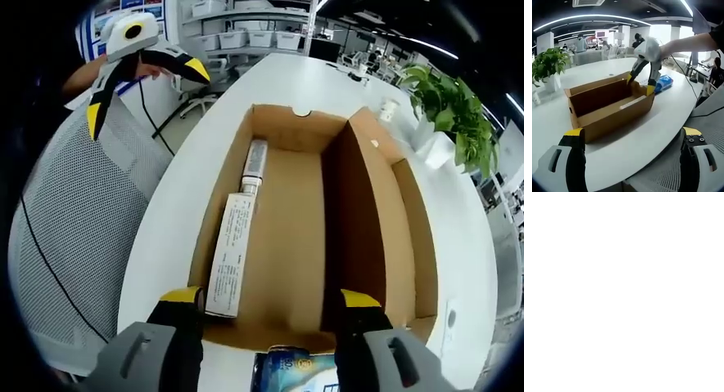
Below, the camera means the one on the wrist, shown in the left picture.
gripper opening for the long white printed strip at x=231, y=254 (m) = 0.026
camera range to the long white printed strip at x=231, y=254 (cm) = 14.1
